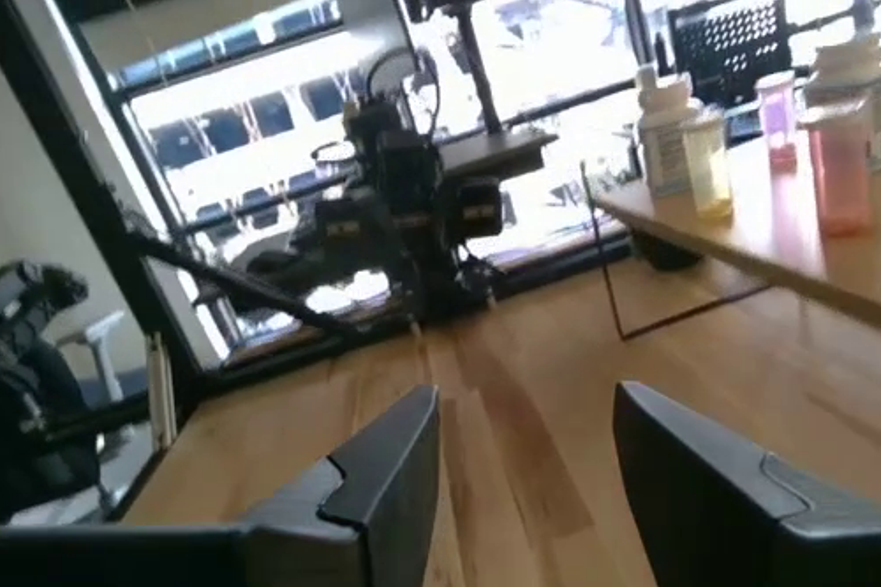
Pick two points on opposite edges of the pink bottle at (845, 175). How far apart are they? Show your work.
Real size ≈ 6.4 cm
Edges: (833, 104), (856, 231)
Size in the image = √((856 − 833)² + (231 − 104)²) = 129 px
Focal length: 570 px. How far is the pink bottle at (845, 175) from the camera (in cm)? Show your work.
Depth = focal length × real size ÷ size in the image = 570 × 6.4 ÷ 129 = 28.3 cm
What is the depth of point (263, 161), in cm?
310.9
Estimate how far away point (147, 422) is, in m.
0.767
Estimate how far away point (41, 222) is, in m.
2.481
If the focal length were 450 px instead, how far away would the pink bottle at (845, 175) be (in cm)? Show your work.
Depth = focal length × real size ÷ size in the image = 450 × 6.4 ÷ 129 = 22.3 cm
